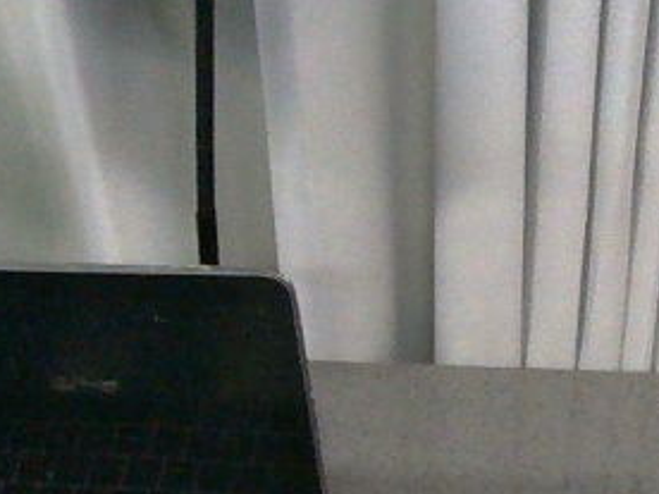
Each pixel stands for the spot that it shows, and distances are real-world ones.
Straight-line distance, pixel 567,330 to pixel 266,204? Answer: 20.9 cm
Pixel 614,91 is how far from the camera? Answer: 51.6 cm
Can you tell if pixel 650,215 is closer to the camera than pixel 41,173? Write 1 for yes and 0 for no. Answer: 1
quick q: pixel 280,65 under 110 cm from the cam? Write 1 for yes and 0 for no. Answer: 1
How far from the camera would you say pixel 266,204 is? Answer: 62.0 cm
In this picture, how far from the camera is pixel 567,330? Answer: 60.2 cm
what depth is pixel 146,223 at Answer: 62.5 cm
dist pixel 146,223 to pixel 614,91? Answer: 30.0 cm
